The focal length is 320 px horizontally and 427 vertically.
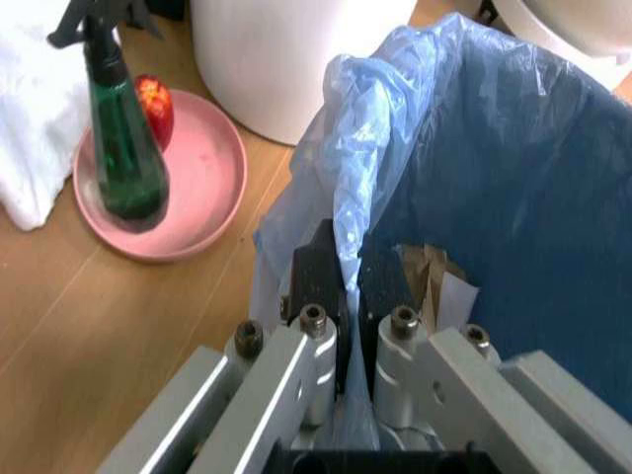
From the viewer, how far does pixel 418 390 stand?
8.2cm

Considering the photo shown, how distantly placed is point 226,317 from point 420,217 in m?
0.254

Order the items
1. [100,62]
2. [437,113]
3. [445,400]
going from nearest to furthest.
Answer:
[445,400] → [437,113] → [100,62]

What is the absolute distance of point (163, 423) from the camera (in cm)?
6.5

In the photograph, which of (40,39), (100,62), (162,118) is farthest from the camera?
(162,118)

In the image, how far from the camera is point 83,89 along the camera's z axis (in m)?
0.380

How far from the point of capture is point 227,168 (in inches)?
18.04

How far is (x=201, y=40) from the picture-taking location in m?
0.481

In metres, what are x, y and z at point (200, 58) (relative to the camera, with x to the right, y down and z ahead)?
(-0.177, -0.214, 0.501)

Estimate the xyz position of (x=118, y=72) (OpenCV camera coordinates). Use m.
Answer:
(-0.174, -0.112, 0.282)

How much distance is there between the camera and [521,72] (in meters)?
0.170

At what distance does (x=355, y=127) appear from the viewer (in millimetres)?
122

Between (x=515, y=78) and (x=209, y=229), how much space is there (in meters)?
0.352

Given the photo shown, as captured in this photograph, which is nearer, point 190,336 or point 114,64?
point 114,64

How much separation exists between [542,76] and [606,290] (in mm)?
114

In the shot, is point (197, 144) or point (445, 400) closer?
point (445, 400)

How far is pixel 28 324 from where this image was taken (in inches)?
13.16

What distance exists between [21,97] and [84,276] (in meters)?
0.148

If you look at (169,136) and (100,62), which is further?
(169,136)

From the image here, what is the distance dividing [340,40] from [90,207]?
0.337 metres

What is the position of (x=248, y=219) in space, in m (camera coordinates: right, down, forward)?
(-0.092, -0.022, 0.453)

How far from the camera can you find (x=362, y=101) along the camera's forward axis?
12.6 cm
